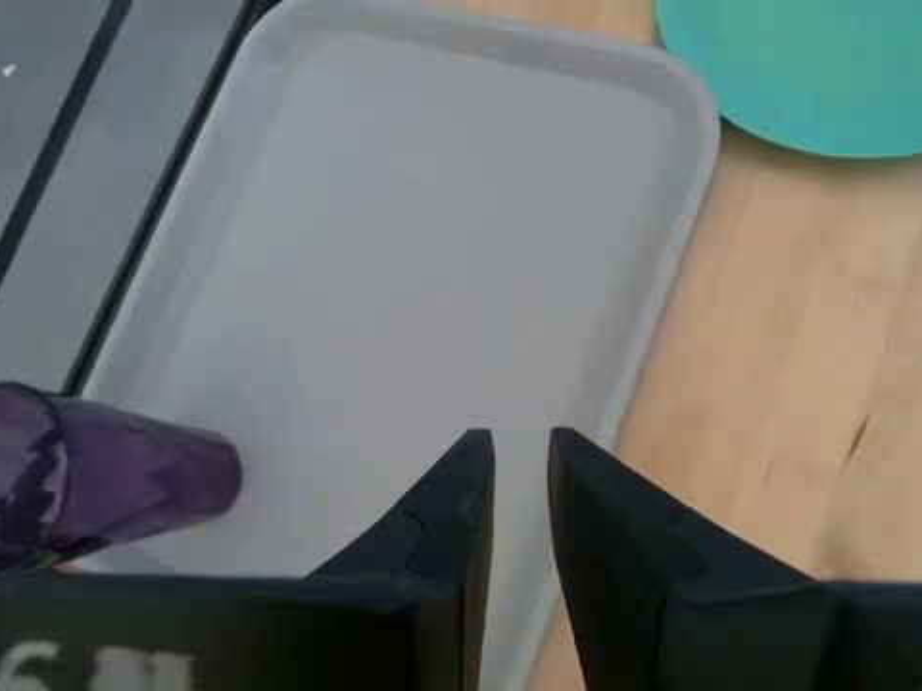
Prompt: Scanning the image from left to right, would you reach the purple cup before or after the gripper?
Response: before

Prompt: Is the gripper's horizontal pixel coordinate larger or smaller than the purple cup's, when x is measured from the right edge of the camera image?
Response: smaller

